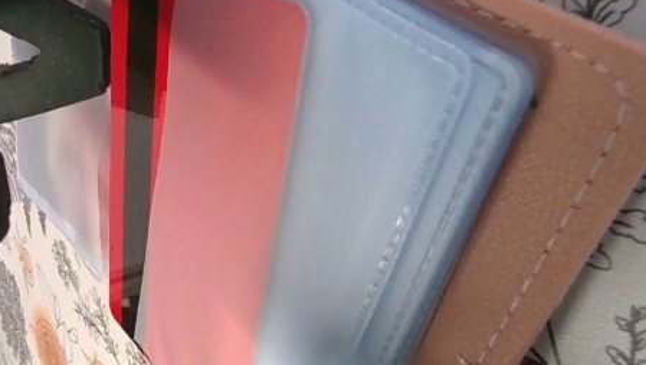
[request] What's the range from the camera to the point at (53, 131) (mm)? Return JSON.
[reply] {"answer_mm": 181}
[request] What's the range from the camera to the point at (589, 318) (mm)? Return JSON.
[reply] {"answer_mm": 72}
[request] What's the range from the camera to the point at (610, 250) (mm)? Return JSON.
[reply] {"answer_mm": 69}
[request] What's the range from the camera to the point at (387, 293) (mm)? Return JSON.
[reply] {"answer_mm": 81}
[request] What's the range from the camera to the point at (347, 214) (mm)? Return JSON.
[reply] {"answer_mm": 83}
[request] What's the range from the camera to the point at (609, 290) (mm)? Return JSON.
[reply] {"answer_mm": 70}
